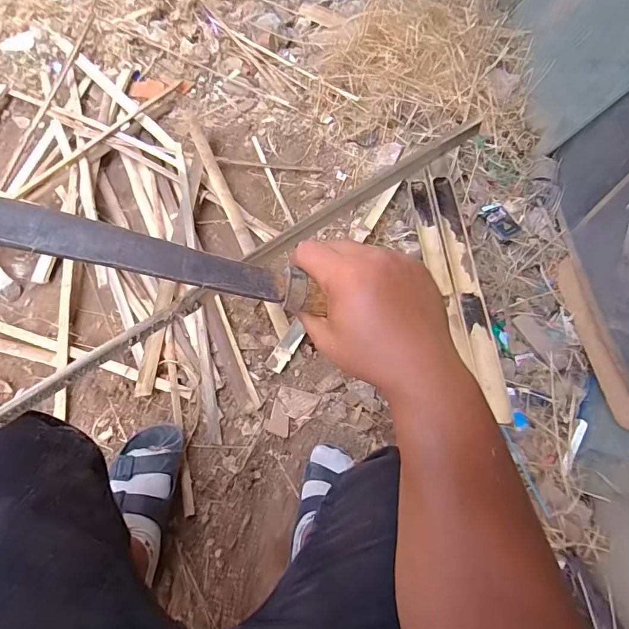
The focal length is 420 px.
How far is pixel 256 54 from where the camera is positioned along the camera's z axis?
1362mm

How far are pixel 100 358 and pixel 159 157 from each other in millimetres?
945

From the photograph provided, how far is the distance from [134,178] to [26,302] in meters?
0.403

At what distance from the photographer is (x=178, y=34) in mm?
1352

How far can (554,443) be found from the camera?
823 mm

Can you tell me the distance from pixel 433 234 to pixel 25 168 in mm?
1040

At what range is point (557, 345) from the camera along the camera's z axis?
884 millimetres

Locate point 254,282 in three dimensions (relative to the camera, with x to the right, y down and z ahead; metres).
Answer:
(-0.041, -0.023, 0.296)

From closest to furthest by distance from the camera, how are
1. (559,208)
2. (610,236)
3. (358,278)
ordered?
1. (358,278)
2. (610,236)
3. (559,208)

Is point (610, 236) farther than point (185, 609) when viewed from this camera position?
Yes

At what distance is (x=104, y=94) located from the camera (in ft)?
4.059

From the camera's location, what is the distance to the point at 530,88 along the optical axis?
1.342 metres

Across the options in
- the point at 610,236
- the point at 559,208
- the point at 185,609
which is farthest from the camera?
the point at 559,208

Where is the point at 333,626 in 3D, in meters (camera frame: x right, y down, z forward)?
(0.015, 0.244, 0.332)

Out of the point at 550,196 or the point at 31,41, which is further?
the point at 31,41

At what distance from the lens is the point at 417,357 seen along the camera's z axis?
0.267m

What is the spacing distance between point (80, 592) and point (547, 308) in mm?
970

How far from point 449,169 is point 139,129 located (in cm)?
86.6

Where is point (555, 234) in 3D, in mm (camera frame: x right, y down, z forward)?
(619, -205, 1063)

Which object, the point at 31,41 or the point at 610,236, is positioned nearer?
the point at 610,236

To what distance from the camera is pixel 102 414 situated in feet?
2.692

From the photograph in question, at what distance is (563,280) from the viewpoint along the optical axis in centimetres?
98.8

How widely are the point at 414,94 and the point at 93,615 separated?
139.3cm
